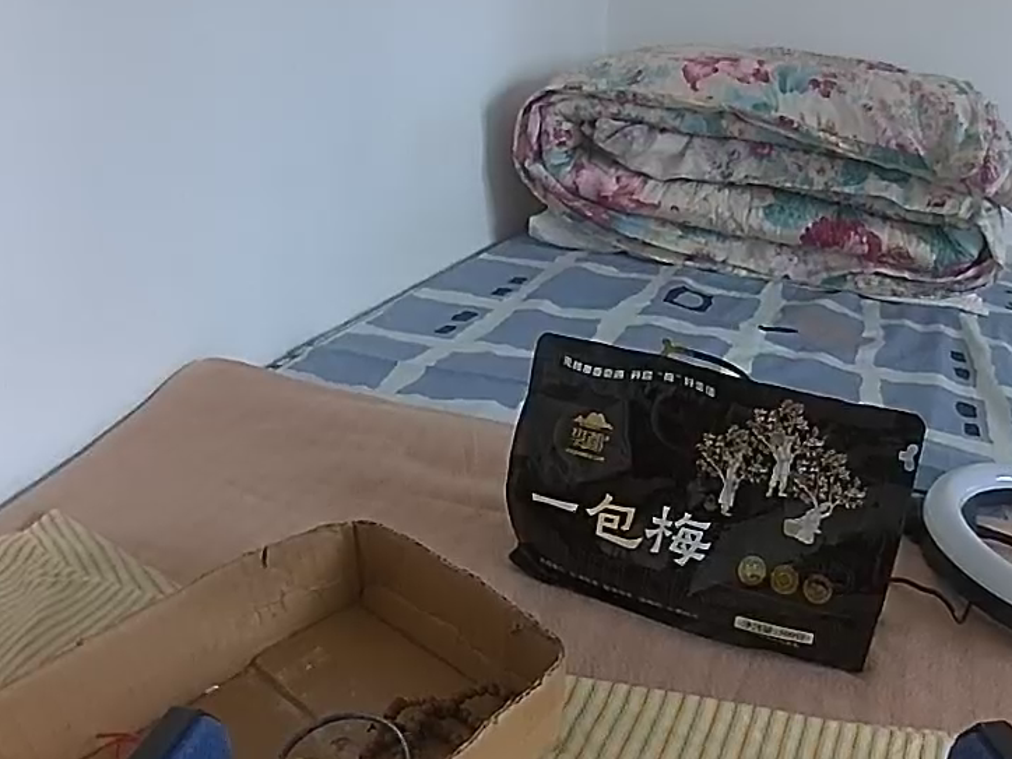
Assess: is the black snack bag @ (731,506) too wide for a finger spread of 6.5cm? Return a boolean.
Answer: True
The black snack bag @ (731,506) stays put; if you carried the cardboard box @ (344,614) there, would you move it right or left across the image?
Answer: right
